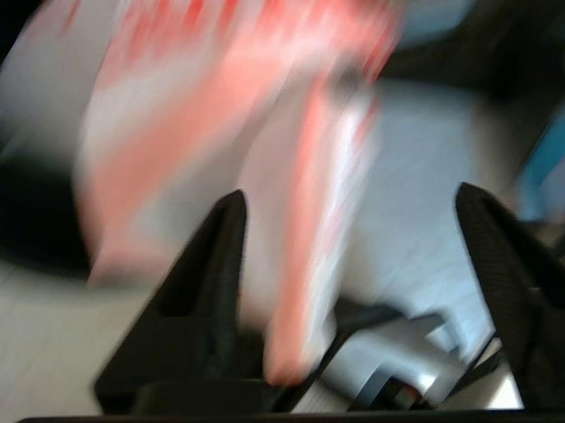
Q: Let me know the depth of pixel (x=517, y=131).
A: Approx. 39.3 inches.
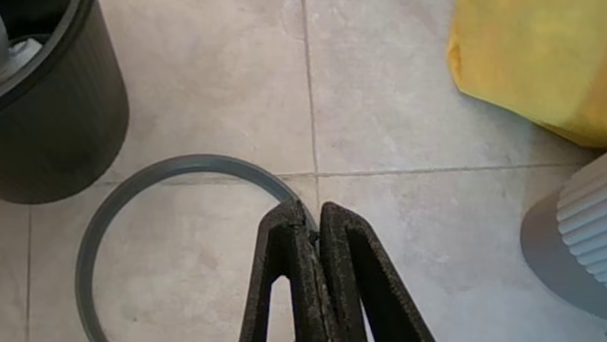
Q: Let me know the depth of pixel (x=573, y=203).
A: Approx. 22.0 inches.
